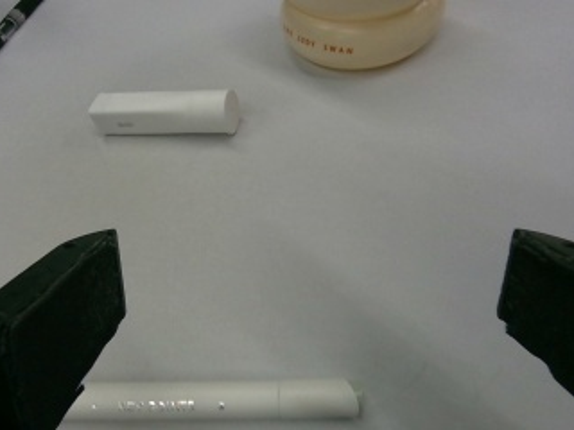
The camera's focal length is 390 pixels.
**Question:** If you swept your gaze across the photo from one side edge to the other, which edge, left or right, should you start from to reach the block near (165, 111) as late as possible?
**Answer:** right

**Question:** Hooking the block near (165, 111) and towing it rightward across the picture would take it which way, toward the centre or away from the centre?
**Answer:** toward the centre

